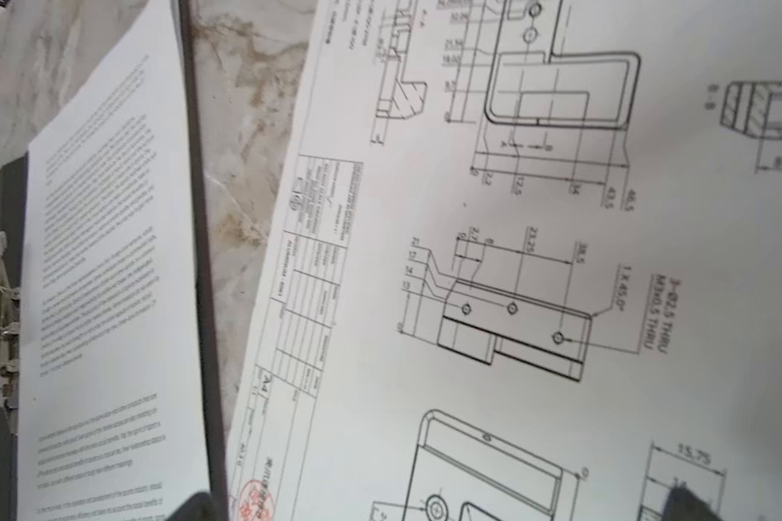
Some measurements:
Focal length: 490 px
Question: To look directly at the metal clip near (2, 316), should a person sharing the camera's viewpoint turn left or right?
Answer: Left.

Question: Would the camera flash's light be weaker by the time it reached the white text page near (105, 270) than at the red round stamp near (253, 511)?
Answer: Yes.

Question: If you stuck a marker halfway between the red round stamp near (253, 511) and the metal clip near (2, 316), which side of the marker would the red round stamp near (253, 511) be on, right or left?
Answer: Right.

Question: Reading this photo left to right like a line of text, which comes first, the red round stamp near (253, 511) or the white text page near (105, 270)?
Answer: The white text page.

Question: Which side of the photo, bottom or top, should a crop start from so that the red round stamp near (253, 511) disappears before the white text page near (105, 270)?
Answer: Bottom.

Question: A time-of-flight sensor at the camera times light round trips. Which gives the longer round trip: the red round stamp near (253, 511) or the metal clip near (2, 316)?
Answer: The metal clip.

